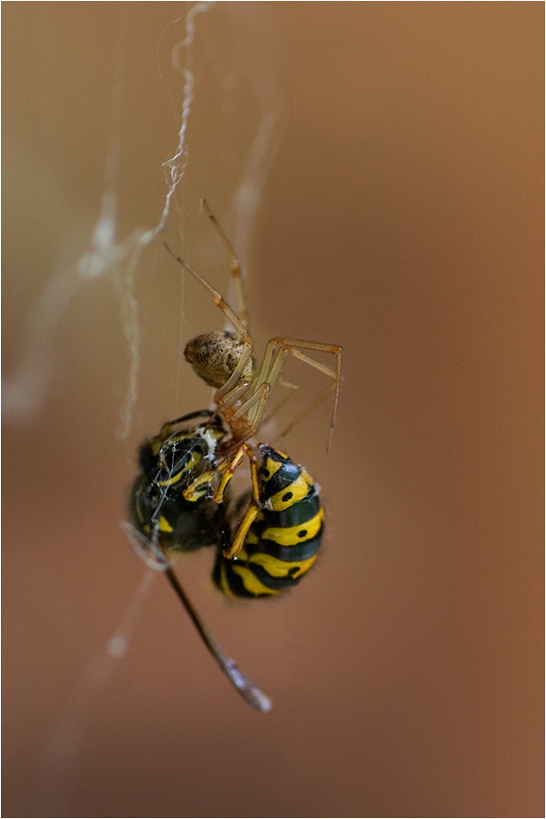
Along the viewing direction, how far away is the spider?
around 5.8 cm

Along the viewing direction, how far away is point (x=163, y=497)?
around 5.8 cm

Along the viewing direction, how far away is point (x=253, y=557)?
around 6.0 cm

Along the viewing direction, how far away is point (x=227, y=93)?
around 8.4 cm

Along the viewing direction, how far away is point (x=295, y=558)?
around 5.9 cm

